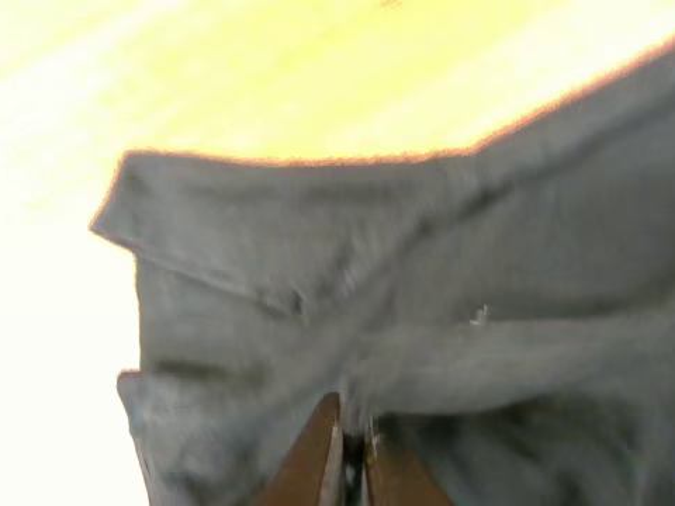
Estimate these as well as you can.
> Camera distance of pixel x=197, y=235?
18.8 cm
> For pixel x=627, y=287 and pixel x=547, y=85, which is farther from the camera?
Pixel x=547, y=85
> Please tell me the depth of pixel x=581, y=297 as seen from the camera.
15.3 cm
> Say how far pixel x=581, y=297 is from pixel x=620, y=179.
4.8 cm
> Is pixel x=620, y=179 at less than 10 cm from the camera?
No
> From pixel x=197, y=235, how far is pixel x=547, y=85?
15.8 cm
